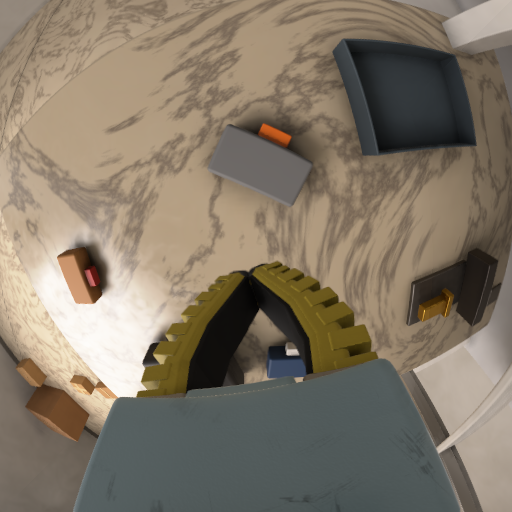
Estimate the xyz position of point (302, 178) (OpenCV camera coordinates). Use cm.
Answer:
(4.4, -7.3, 19.9)

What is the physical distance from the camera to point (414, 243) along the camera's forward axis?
25.9cm

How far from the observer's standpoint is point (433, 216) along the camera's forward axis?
0.243m

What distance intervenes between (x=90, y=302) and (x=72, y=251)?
0.077 m

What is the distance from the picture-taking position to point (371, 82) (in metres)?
0.177

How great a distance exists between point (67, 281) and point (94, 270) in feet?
0.177

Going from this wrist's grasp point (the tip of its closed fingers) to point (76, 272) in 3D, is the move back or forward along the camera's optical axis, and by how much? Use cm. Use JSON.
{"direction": "forward", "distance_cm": 9.8}

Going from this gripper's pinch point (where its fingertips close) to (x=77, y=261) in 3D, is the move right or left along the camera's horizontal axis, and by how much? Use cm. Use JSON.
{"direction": "left", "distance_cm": 23.5}

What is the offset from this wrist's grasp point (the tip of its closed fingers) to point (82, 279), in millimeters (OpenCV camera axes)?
(-235, 11, 102)

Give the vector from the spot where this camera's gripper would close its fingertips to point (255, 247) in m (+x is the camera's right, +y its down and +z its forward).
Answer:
(0.000, -0.030, 0.119)

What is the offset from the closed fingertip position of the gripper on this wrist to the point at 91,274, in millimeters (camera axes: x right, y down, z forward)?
(-220, 4, 106)

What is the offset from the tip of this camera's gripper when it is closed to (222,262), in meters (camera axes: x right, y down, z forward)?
(-0.039, -0.013, 0.126)

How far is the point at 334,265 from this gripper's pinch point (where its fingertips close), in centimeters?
16.4

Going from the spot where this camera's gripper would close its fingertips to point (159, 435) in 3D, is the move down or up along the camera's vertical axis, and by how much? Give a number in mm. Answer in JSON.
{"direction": "down", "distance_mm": 21}

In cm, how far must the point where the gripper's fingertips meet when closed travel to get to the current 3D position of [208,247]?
13.3

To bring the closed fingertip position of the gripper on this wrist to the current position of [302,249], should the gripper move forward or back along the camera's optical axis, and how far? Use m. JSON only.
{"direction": "forward", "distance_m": 0.121}

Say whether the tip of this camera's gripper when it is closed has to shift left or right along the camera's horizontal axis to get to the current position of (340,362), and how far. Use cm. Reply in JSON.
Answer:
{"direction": "right", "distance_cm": 2.5}

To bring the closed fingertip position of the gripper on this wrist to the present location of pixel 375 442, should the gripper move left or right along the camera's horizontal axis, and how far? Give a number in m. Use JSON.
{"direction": "right", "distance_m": 0.022}

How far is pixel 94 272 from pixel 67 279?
0.168ft

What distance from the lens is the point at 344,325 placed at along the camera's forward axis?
7.5 centimetres
